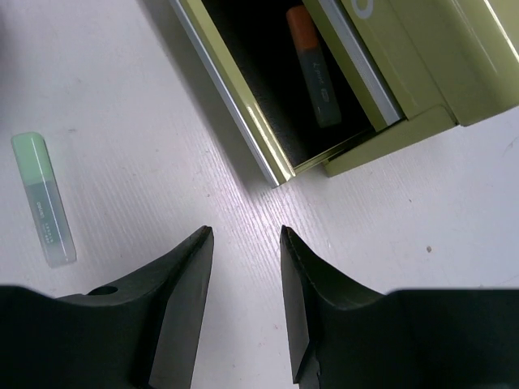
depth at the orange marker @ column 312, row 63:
29.0 cm
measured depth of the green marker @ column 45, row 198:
26.9 cm
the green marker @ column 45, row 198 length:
11.9 cm
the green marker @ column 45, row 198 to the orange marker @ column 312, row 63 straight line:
26.4 cm
